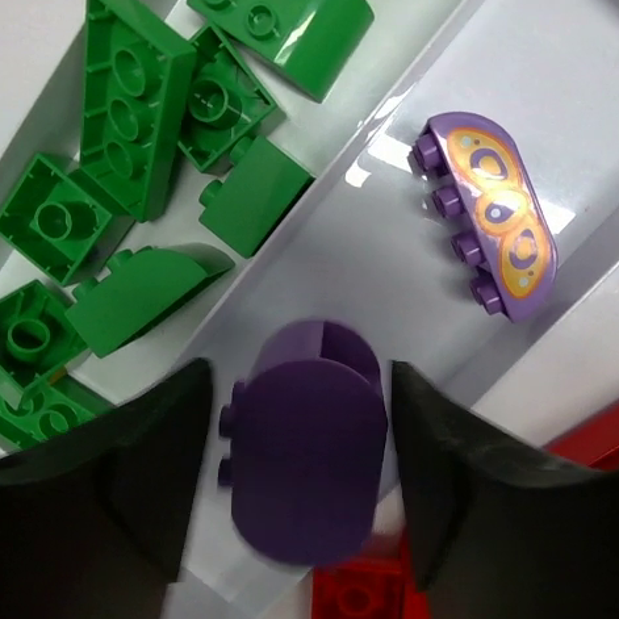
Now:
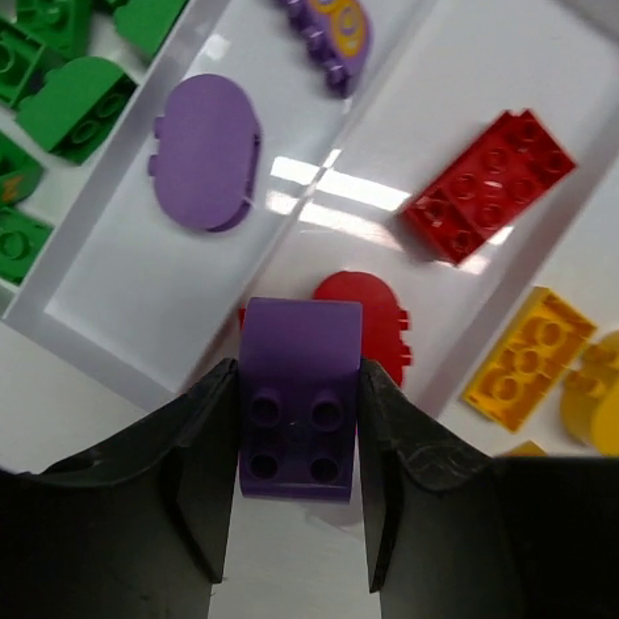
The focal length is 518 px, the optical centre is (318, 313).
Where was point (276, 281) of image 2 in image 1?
hidden
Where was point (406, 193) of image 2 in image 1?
[549, 430]
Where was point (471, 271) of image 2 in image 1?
hidden
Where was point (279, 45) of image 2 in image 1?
[413, 223]
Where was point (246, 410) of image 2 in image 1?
moved
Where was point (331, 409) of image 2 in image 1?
moved
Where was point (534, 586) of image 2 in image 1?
on the gripper
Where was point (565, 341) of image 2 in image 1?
out of view
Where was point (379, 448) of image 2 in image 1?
on the gripper
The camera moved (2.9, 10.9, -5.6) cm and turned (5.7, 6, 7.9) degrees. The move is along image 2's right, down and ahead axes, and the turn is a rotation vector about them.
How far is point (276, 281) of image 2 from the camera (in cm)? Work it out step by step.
In image 1: hidden, so can't triangulate
Depth ≈ 25.1 cm
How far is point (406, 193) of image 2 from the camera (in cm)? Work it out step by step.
In image 1: (549, 430)
Lens distortion: small
Without the rotation = (549, 430) rotated by (-5.7, -6, -7.9) degrees = (508, 450)
Disparity in y = 450 − 193 = 257 px
Pixels from centre = 450 − 313 = 137 px
Depth = (focal length × move down − pixels from centre × move ahead) ÷ disparity = (518 × 10.9 − 137 × (-5.6)) ÷ 257 = (5646.2 − (-767.2)) ÷ 257 = 6413.4 ÷ 257 = 25.0 cm
